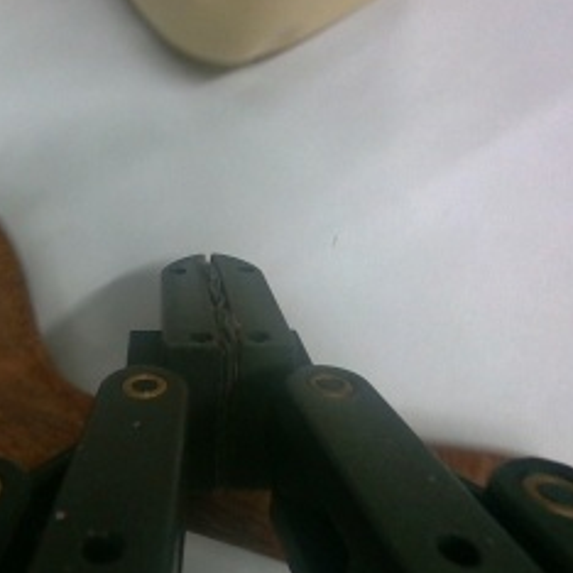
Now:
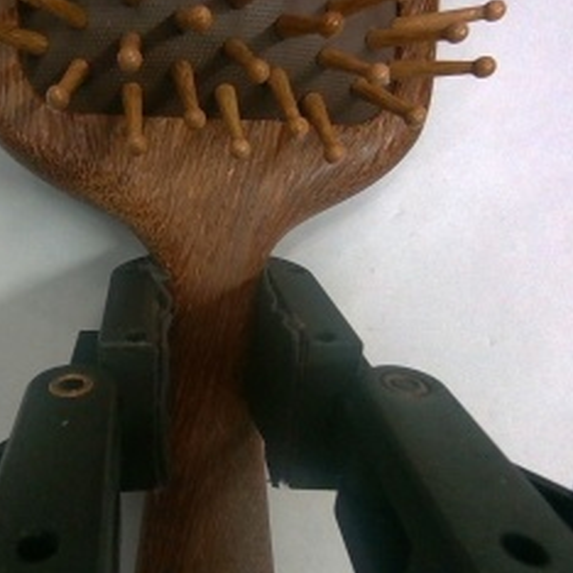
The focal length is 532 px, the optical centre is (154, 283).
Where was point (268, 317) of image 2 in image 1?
on the gripper
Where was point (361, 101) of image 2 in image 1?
moved
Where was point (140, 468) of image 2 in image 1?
on the gripper
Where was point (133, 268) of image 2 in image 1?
on the gripper
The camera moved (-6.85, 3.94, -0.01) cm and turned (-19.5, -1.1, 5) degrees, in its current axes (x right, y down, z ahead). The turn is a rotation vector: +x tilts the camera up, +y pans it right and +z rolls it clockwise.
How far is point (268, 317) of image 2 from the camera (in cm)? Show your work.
In image 1: it moves with the camera, so can't triangulate
Depth by eye: about 7.9 cm
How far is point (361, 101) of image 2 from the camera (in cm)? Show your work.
In image 1: it moved, so can't triangulate
Depth by eye: about 8.0 cm
